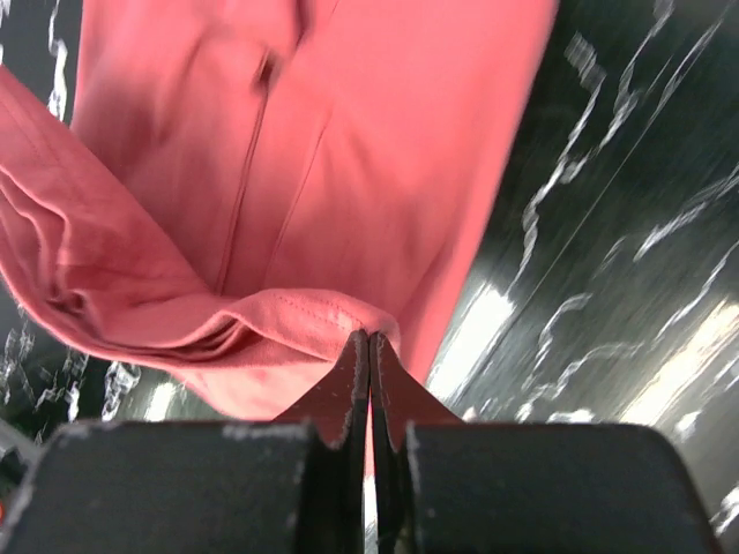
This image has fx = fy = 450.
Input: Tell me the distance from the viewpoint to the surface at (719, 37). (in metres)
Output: 0.167 m
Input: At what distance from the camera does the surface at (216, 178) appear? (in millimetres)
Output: 244 mm
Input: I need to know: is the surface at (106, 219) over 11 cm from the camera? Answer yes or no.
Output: yes
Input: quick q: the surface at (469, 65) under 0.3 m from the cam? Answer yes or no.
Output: yes
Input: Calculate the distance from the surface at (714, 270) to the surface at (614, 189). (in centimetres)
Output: 5.3 cm
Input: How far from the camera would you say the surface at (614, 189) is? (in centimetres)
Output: 19.2 cm
